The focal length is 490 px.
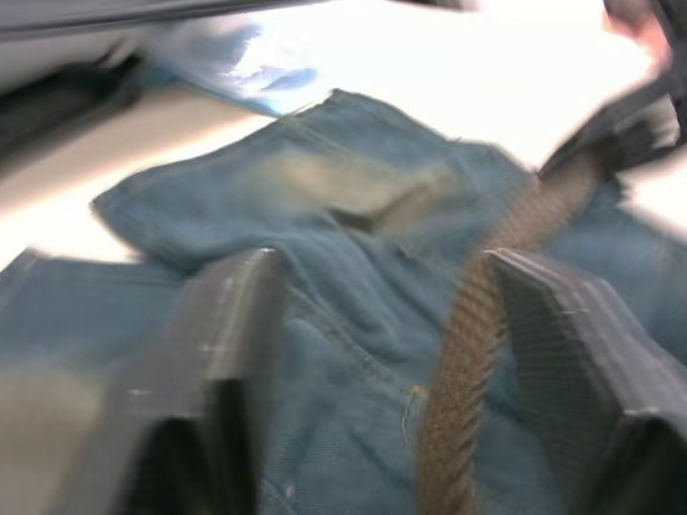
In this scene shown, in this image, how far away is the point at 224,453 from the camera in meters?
0.063

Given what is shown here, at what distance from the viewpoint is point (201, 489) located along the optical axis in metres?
0.061

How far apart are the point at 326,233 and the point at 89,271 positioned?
0.558ft

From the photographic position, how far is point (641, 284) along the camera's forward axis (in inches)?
11.72

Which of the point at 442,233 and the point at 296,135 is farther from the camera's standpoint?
the point at 296,135

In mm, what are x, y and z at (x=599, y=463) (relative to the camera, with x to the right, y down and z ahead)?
(33, 26, 62)

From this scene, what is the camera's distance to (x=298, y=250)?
33.5 cm

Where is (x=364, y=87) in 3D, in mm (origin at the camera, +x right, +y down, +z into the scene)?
(24, -195, 555)

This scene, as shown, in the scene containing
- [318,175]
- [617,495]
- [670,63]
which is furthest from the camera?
[318,175]

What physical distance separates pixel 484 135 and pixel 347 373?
1.004 feet

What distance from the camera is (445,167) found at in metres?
0.421

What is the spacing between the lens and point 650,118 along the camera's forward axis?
194 millimetres

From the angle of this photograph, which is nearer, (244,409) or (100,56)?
(244,409)

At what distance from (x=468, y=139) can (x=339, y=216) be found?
0.567ft

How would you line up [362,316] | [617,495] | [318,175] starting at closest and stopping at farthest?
[617,495], [362,316], [318,175]

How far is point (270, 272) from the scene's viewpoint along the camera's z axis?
0.271 ft

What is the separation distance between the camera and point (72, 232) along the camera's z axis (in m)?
0.391

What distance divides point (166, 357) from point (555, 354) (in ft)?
0.176

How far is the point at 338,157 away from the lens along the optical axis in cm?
44.4

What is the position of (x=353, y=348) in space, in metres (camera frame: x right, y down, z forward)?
(0.006, 0.052, 0.282)

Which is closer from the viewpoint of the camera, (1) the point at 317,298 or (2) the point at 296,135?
(1) the point at 317,298

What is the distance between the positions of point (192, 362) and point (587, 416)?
0.051 metres

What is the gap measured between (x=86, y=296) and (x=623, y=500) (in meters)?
0.341
